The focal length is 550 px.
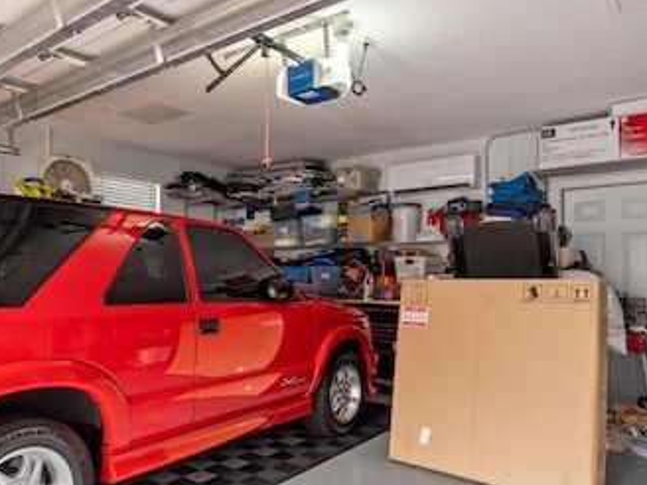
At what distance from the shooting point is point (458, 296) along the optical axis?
361 cm

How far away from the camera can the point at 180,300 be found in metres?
2.69

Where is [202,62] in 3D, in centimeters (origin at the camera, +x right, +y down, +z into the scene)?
(-86, -125, 380)

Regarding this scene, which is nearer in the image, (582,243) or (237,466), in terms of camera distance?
(237,466)

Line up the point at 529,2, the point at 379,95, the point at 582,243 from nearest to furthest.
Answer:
the point at 529,2 → the point at 379,95 → the point at 582,243

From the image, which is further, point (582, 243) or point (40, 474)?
point (582, 243)

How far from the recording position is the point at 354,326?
14.2 ft

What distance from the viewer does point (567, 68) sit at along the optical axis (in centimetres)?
429

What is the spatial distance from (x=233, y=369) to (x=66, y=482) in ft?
3.60

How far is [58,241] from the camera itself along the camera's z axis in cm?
219

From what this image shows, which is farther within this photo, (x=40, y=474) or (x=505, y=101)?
(x=505, y=101)

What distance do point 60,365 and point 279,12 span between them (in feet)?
6.21

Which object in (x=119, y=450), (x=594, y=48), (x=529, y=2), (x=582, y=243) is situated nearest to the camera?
(x=119, y=450)

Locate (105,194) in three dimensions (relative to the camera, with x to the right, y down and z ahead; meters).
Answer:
(-2.53, -0.55, 6.03)

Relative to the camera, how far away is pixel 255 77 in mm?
4149

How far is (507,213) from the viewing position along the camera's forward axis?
221 inches

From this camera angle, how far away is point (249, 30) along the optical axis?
2.83 meters

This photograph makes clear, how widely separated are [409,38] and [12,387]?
3034 mm

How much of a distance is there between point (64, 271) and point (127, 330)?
385 mm

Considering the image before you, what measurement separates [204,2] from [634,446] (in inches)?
163

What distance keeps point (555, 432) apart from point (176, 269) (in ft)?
7.37

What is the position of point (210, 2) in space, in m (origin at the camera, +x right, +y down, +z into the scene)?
(-0.63, -1.29, 2.98)

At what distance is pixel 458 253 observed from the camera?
3809 millimetres
